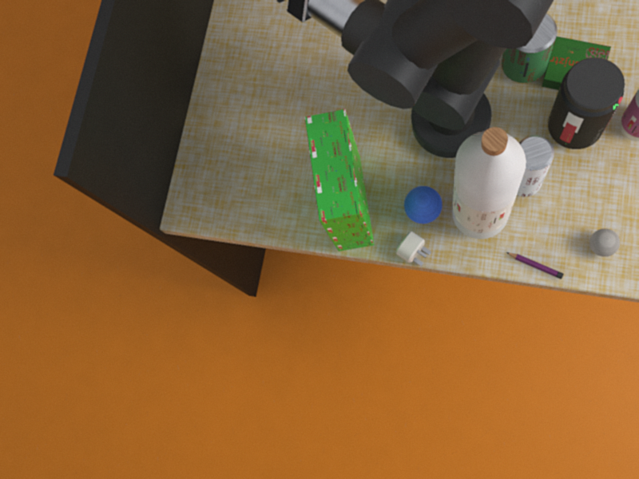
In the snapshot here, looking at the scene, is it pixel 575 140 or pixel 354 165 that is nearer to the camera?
pixel 354 165

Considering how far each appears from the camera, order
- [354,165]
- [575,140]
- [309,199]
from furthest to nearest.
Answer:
[309,199] > [575,140] > [354,165]

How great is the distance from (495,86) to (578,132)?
17.8cm

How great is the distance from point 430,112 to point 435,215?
0.535 ft

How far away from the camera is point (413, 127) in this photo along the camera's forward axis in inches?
44.72

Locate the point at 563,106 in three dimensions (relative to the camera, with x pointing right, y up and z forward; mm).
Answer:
(354, 193, 1011)

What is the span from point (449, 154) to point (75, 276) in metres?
1.228

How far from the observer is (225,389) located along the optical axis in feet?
5.879

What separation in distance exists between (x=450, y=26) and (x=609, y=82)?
33.6cm

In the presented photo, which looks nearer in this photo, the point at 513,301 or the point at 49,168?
the point at 513,301

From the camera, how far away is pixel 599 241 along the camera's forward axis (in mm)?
1035

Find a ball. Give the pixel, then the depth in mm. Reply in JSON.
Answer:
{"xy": [422, 204], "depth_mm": 1074}

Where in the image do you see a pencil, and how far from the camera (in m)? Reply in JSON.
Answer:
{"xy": [537, 265], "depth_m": 1.072}

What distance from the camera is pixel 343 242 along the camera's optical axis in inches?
42.78

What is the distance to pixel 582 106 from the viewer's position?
97.4 centimetres

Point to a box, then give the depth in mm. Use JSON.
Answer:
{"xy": [339, 180], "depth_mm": 965}

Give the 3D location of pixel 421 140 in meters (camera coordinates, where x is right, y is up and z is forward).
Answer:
(0.165, 0.160, 1.129)

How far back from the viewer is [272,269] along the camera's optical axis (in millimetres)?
1848

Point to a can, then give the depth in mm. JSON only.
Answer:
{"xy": [535, 164], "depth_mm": 983}

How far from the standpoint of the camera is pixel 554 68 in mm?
1123

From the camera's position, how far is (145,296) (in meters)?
1.890
